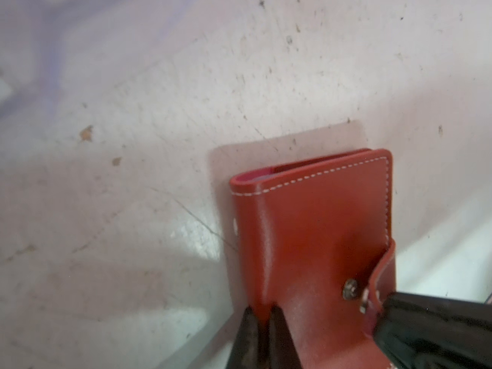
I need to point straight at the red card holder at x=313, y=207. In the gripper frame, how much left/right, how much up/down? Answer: right 0.8 in; up 1.5 in
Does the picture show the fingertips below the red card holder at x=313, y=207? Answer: yes
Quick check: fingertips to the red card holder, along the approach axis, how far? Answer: roughly 0.6 in
